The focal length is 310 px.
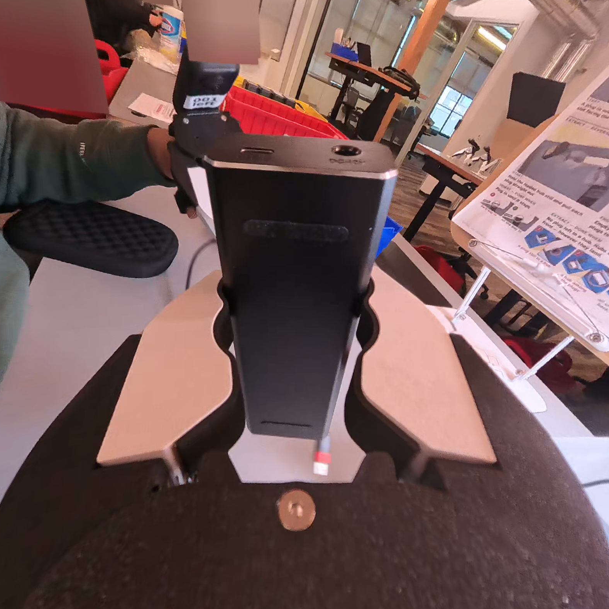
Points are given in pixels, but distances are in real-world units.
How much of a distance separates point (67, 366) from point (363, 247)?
0.986ft

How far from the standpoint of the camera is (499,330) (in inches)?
94.56

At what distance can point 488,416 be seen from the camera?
70mm

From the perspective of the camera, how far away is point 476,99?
445.0cm

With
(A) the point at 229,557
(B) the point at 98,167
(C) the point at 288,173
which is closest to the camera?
(A) the point at 229,557

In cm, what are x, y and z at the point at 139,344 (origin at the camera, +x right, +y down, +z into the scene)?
(-4.6, 1.1, 8.7)

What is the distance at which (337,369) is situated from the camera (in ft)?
0.421

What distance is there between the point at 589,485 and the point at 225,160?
21.11 inches

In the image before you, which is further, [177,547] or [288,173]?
[288,173]

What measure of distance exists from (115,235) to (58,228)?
0.059m

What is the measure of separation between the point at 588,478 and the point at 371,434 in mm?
464

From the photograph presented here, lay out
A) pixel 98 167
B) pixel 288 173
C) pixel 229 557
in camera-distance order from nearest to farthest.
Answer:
pixel 229 557
pixel 288 173
pixel 98 167

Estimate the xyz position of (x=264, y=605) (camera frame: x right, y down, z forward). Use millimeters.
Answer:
(-5, 39, 42)

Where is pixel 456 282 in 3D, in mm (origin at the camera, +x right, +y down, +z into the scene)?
(1088, -172, 2245)

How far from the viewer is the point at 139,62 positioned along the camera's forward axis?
1201 millimetres

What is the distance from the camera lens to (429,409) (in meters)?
0.071

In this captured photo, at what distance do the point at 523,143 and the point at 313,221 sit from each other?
1.835 feet

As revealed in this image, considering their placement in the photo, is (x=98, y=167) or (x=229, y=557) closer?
(x=229, y=557)

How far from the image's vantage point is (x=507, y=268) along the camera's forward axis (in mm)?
441

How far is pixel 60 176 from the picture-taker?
37.3cm

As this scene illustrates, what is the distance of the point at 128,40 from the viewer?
2.260 meters
